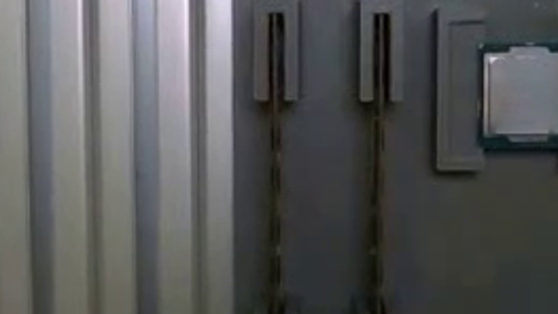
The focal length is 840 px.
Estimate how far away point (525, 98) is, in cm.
29.4
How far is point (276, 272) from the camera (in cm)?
30.6
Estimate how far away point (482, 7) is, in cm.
29.9
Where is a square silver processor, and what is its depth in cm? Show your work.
Pixel: (531, 81)
Endpoints: (530, 45), (530, 143)
Span in the image = 143 - 45 = 98 px
Actual span: about 3.4 cm
Depth = focal length * actual span / span in the image = 840 * 3.4 / 98 = 29.1 cm
